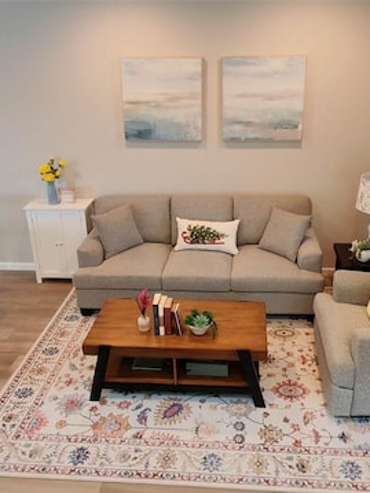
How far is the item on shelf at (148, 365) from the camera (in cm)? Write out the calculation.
Edge pixels: (132, 363), (165, 365)
Actual span ≈ 21.7 cm
Span in pixels = √((165 - 132)² + (365 - 363)²) = 33 px
Focal length ≈ 480 px
Distance from the camera = focal length × actual span / span in pixels = 480 × 21.7 / 33 = 315.6 cm
